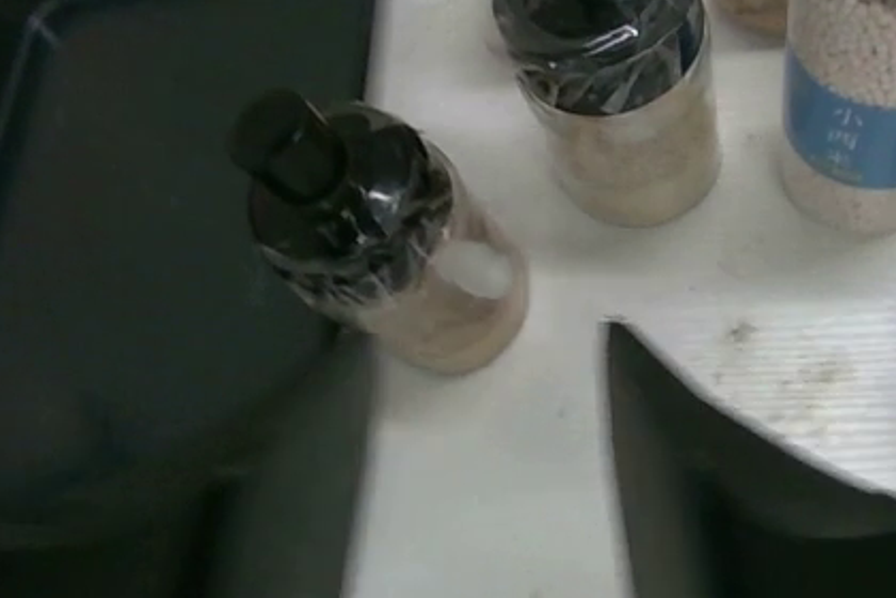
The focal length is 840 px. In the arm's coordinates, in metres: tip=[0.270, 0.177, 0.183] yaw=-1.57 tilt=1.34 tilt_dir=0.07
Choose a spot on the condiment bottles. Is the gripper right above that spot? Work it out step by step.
Condiment bottles: at (609, 60)
Spot straight below the gripper: (632, 494)
Offset right in the picture ~ 0.017 m (measured parallel to the ground, though from here the point appears left of the landing spot)
Offset up in the picture ~ 0.099 m
Picture right, in the arm's axes = (cos(yaw), sin(yaw)) = (cos(-1.57), sin(-1.57)) = (0.001, -1.000)
Picture up, in the arm's axes = (-sin(yaw), cos(yaw)) = (1.000, 0.001)
Move = offset right * picture right + offset up * picture up = 0.017 * (0.001, -1.000) + 0.099 * (1.000, 0.001) = (0.099, -0.017) m
Target = tip + move = (0.270, 0.177) + (0.099, -0.017) = (0.369, 0.160) m
Length of the move = sqrt(0.099**2 + (-0.017)**2) = 0.100 m
Lined up (within 0.02 m)? 0.100 >= 0.02, so no
